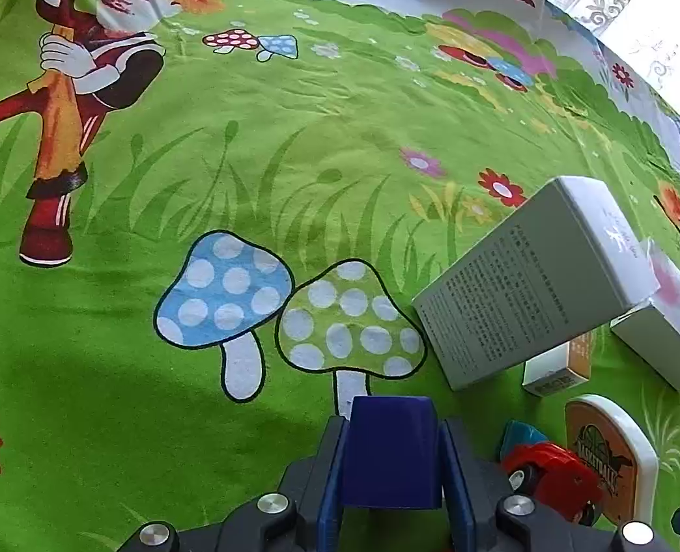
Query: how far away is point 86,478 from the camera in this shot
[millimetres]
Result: It's roughly 99 millimeters from the lens.
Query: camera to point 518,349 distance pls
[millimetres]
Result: The depth is 116 millimeters.
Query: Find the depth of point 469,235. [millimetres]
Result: Close to 196 millimeters.
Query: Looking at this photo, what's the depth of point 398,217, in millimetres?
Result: About 187 millimeters from the camera.
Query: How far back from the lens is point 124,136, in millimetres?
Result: Looks like 165 millimeters.
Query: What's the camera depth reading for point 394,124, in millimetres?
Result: About 223 millimeters.
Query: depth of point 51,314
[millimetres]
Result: Approximately 119 millimeters.
